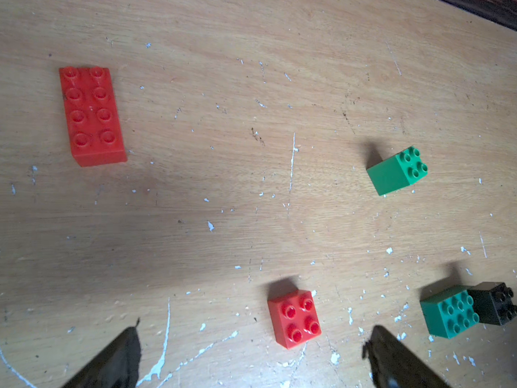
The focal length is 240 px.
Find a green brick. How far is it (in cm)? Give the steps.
Location: (401, 170)
Opposite edges: (390, 157), (405, 186)
Size in pixels = √((405 − 390)² + (186 − 157)²) = 33 px
Actual size ≈ 3.1 cm
Distance = focal length × actual size ÷ size in pixels = 240 × 3.1 ÷ 33 = 22.5 cm
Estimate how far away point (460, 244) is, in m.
0.303
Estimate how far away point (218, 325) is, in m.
0.187
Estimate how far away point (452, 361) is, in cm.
25.7
